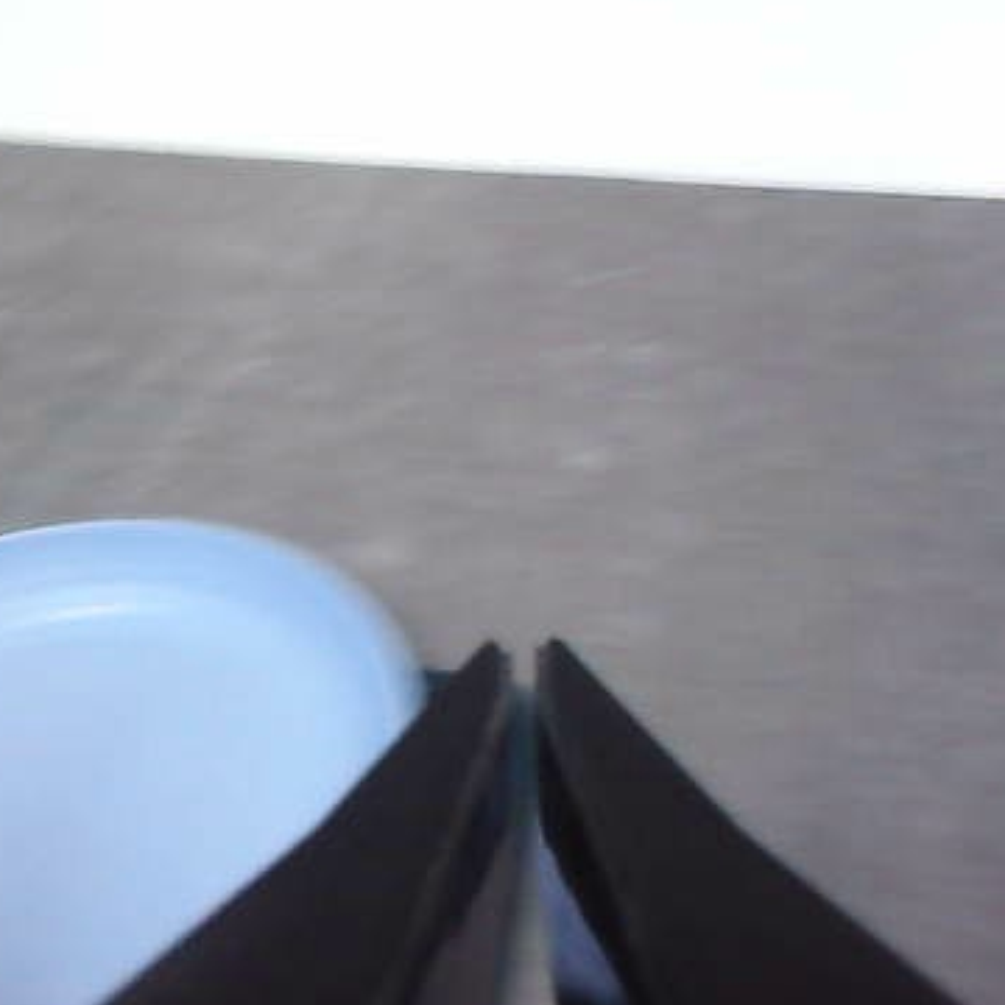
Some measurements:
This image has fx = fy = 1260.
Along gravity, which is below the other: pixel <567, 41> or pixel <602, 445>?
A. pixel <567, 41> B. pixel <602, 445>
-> B
